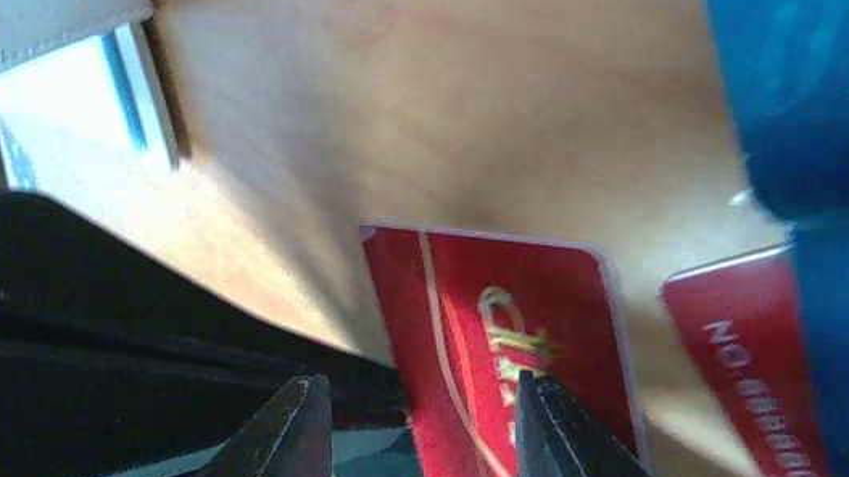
delta to the red card at pixel 733,310 (gripper frame) (inches; count right and up and forward as positive):
(1.3, 1.2, -0.6)
